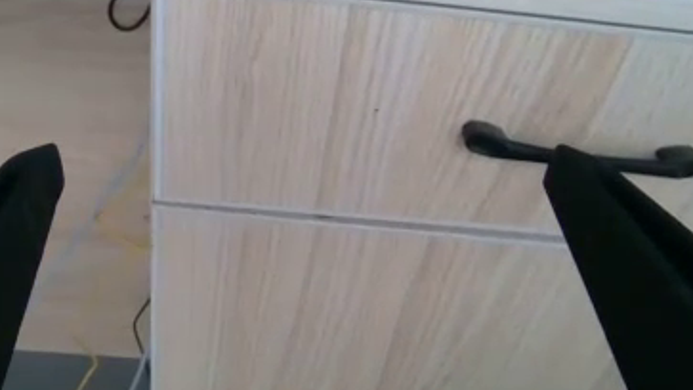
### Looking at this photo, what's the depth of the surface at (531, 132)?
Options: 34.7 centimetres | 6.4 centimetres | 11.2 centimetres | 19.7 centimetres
34.7 centimetres

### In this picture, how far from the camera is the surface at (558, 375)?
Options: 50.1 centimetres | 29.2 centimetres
50.1 centimetres

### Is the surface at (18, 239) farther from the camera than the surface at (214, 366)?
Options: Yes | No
No

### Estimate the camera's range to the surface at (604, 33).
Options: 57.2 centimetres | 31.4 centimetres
31.4 centimetres

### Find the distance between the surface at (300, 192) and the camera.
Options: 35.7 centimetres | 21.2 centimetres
35.7 centimetres

